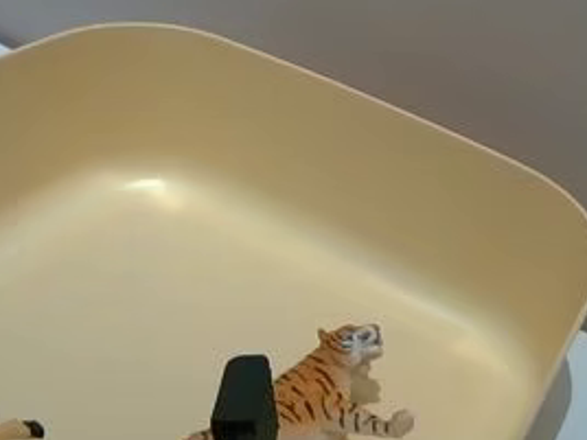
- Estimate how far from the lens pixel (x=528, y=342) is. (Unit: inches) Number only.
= 13.6
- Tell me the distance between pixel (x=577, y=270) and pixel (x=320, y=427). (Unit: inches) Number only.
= 4.3
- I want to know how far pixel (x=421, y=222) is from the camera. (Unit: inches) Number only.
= 14.2
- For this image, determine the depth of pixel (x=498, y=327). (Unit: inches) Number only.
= 14.0
